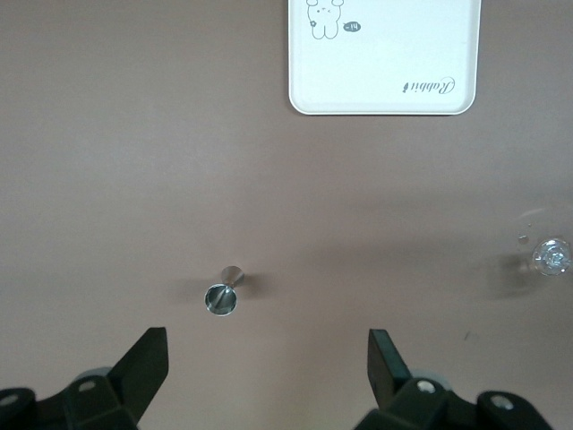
How far left or right should I steer the arm to line up with the jigger located at (219, 296)?
A. 9.2 cm to the right B. 9.2 cm to the left
Answer: B
what's the forward distance to the jigger located at (219, 296) from the fingertips along the tool axis
A. 16.6 cm B. 33.8 cm
Answer: B
